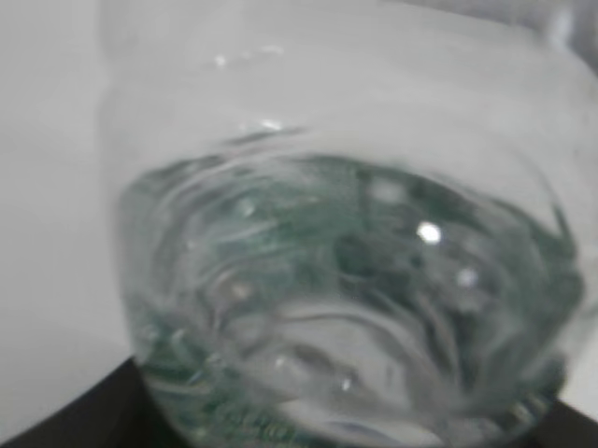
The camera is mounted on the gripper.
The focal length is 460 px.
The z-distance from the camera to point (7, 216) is 18.7 centimeters.
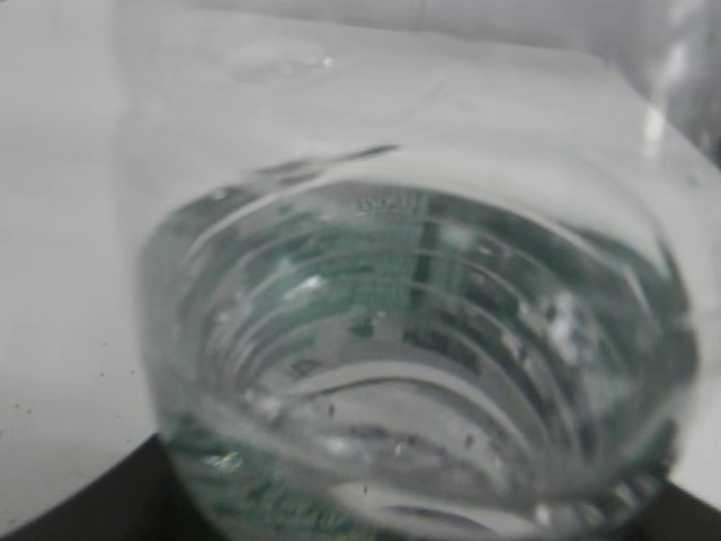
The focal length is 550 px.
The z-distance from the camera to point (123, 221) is 23.7 centimeters.
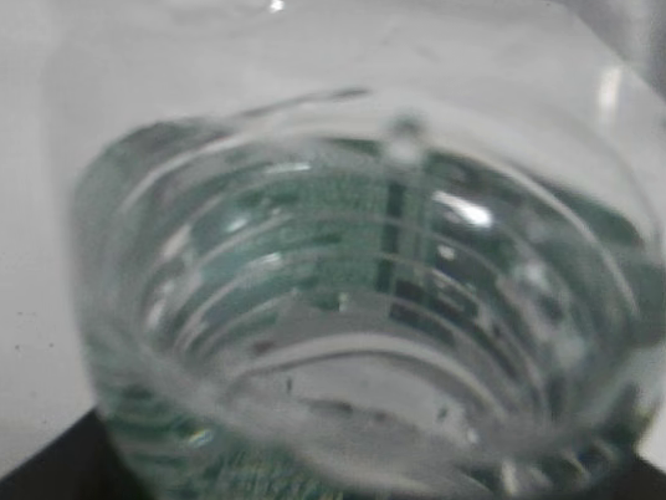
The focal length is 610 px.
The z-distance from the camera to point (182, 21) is 40.1 centimeters.
